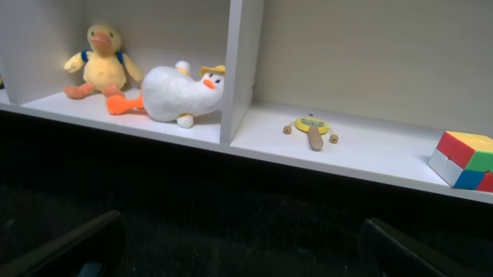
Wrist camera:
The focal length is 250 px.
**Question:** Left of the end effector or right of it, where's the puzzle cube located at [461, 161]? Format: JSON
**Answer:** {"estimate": "right"}

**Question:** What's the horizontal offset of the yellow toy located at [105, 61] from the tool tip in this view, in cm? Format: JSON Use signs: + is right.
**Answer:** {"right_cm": -23.6}

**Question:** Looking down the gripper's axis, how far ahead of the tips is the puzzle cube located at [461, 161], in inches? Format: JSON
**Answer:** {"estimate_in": 6.6}

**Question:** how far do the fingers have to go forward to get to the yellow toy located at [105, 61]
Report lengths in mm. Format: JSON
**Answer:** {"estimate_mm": 346}

